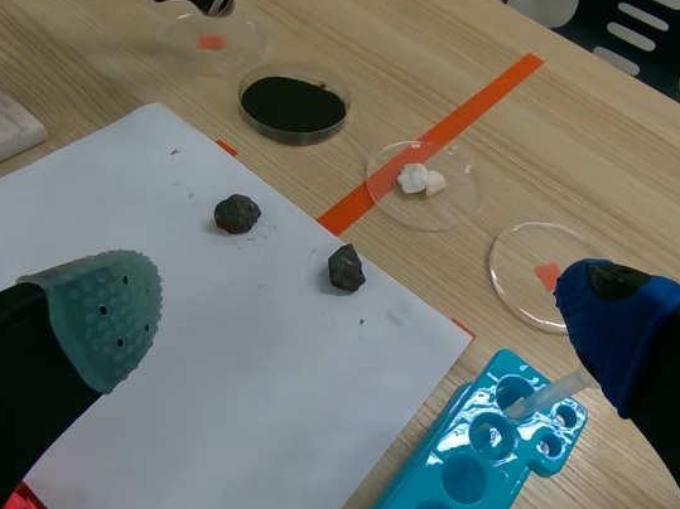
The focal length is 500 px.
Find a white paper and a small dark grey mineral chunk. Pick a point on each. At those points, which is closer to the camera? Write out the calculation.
White paper: pixel (265, 398), depth ≈ 26.5 cm
Small dark grey mineral chunk: pixel (346, 277), depth ≈ 30.1 cm
Compare the depths: 26.5 < 30.1
Closer: white paper
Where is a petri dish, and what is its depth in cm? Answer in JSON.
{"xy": [529, 256], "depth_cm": 34.9}
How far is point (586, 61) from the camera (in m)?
0.501
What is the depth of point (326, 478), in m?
0.249
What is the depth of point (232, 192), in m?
0.335
